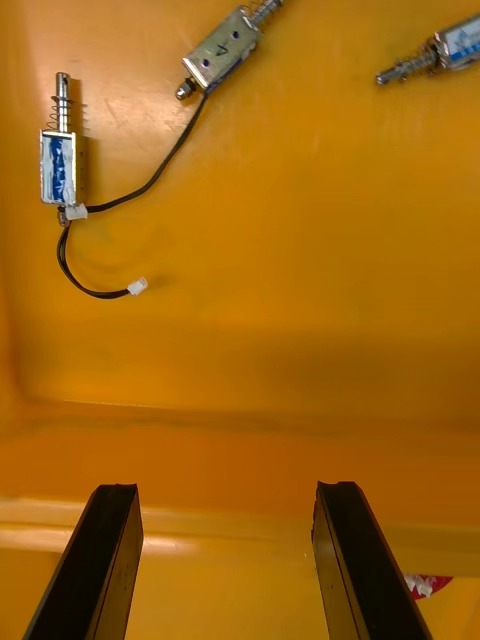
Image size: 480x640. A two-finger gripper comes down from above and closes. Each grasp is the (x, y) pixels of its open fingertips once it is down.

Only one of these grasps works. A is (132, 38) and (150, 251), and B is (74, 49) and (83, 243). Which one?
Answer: B

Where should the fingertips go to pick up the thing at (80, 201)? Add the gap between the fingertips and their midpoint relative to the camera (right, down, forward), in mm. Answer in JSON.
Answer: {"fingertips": [[22, 157], [111, 148]], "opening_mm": 42, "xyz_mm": [-74, -71, 176]}

